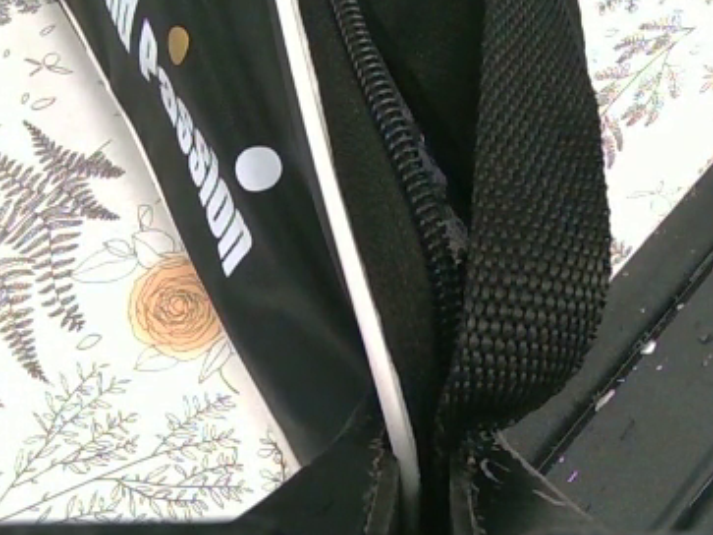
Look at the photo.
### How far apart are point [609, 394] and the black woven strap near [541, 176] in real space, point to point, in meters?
0.166 meters.

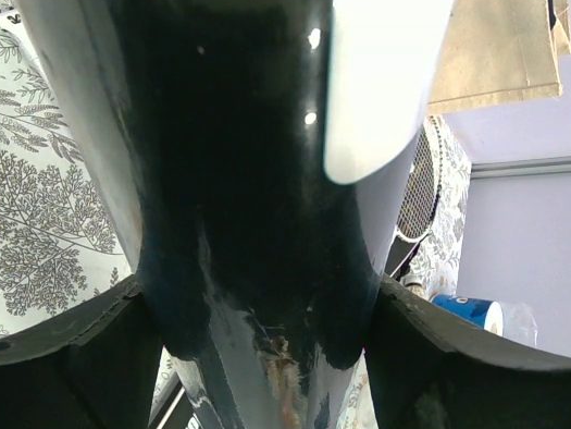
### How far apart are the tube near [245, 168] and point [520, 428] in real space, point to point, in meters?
0.052 meters.

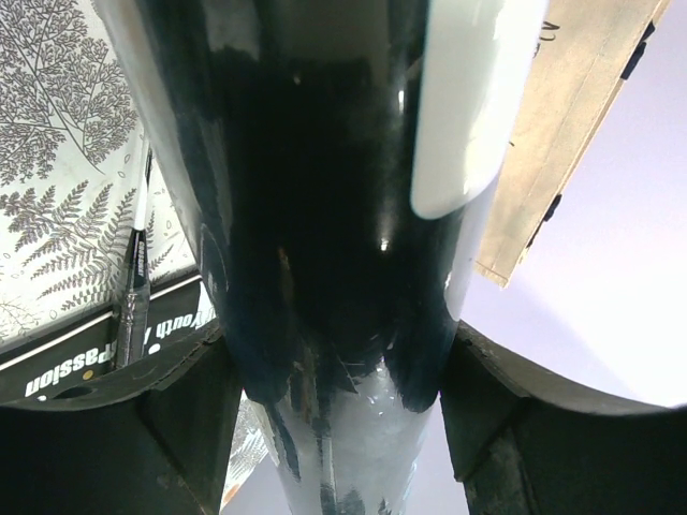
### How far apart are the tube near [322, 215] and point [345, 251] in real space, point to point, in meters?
0.008 meters.

